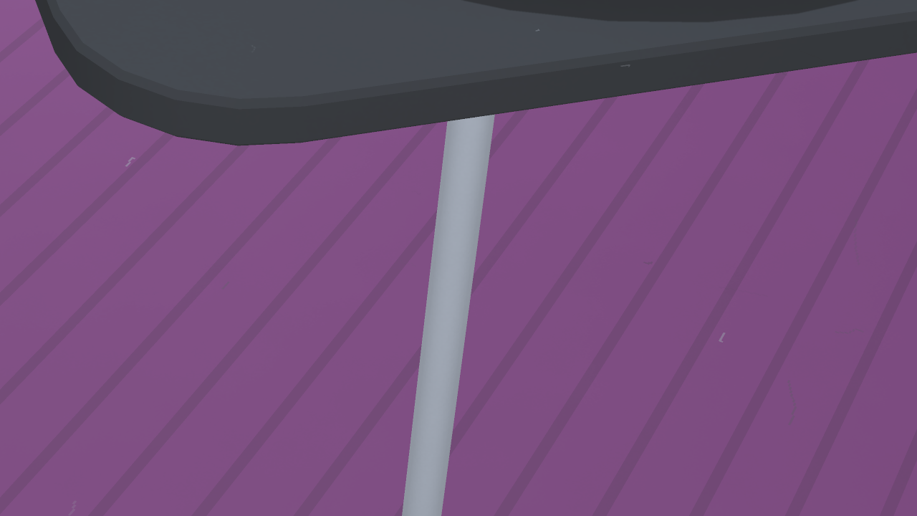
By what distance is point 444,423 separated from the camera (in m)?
0.47

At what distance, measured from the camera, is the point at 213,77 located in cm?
28.0

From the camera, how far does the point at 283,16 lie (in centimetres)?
29.3

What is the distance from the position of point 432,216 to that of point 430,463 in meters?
0.26

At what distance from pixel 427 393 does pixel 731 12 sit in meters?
0.18

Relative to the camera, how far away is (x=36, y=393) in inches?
25.34

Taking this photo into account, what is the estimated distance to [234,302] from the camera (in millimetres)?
685

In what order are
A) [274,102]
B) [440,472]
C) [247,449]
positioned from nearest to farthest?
[274,102], [440,472], [247,449]

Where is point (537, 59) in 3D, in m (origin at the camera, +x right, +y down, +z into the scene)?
(0.011, -0.028, 0.291)

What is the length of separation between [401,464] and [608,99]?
0.22 m

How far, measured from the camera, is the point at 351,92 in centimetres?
28.1

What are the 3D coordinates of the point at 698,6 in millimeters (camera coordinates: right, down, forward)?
(36, -37, 305)

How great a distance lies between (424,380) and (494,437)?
18.9 cm

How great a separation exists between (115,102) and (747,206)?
0.49m

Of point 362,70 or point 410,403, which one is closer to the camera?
point 362,70

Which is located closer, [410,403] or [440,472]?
[440,472]

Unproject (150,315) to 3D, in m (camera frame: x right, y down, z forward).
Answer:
(-0.102, 0.019, 0.676)

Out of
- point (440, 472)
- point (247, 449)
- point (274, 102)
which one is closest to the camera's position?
point (274, 102)

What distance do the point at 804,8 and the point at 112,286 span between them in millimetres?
416

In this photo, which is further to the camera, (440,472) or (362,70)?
(440,472)

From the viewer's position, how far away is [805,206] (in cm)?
75.5

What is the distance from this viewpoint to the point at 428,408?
467 millimetres

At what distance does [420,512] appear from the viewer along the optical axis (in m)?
0.49
